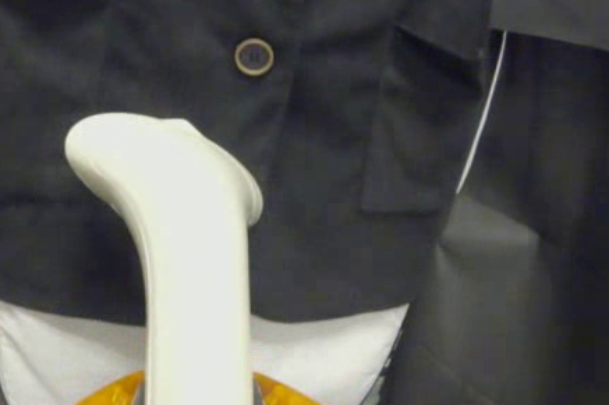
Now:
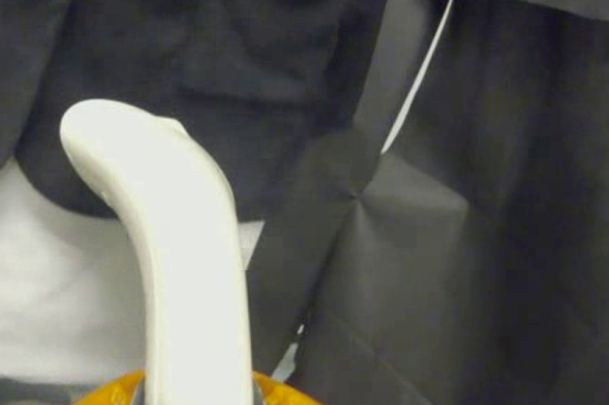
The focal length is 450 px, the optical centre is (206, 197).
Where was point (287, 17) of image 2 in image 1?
[434, 138]
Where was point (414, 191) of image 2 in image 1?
[487, 229]
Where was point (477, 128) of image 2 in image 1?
[539, 166]
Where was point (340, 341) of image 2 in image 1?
[428, 371]
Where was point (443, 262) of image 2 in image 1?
[519, 291]
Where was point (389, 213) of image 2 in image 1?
[466, 251]
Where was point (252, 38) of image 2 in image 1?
[411, 160]
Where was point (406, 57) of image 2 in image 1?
hidden
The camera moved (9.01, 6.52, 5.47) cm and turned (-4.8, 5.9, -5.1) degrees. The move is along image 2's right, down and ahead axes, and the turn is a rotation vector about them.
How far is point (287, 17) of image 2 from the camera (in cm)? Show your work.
Same point in image 1: (434, 138)
Lens distortion: too large to triangulate
Depth ~ 25.2 cm
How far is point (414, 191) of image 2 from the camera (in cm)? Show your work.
Same point in image 1: (487, 229)
Lens distortion: too large to triangulate
Depth ~ 81.0 cm
